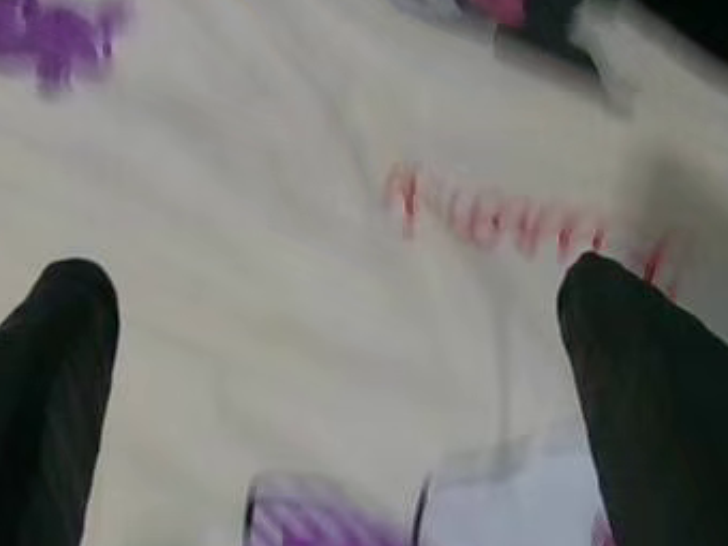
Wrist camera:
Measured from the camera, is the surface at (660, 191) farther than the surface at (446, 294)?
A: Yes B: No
A
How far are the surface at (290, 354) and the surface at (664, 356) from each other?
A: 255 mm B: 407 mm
A
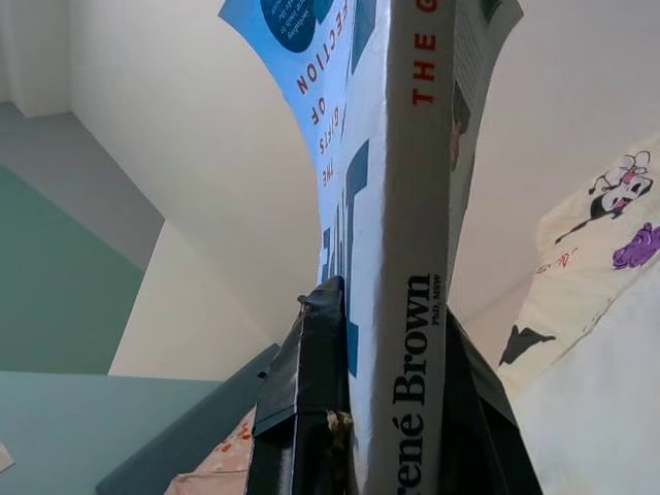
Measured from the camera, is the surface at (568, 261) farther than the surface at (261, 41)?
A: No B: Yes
B
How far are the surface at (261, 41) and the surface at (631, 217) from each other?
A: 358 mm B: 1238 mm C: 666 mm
C
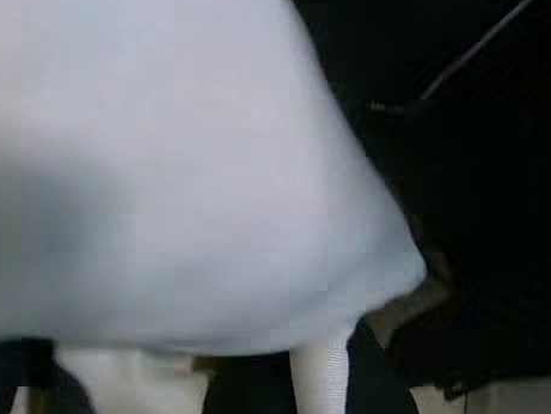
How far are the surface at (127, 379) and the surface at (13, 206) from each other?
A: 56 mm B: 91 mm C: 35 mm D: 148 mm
C
